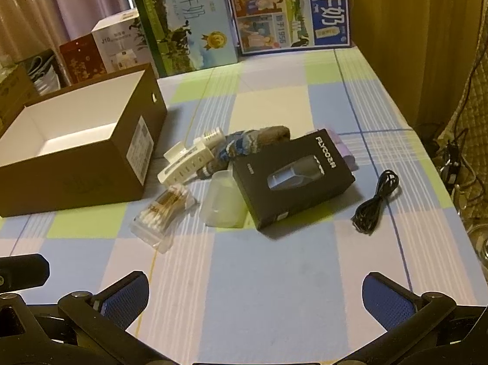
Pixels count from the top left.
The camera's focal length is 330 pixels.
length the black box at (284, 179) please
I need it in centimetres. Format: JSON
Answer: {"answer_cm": 13}
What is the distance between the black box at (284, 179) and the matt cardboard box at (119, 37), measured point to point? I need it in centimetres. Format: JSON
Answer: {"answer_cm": 59}
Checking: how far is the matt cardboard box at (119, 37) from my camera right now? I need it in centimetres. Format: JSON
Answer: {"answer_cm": 67}
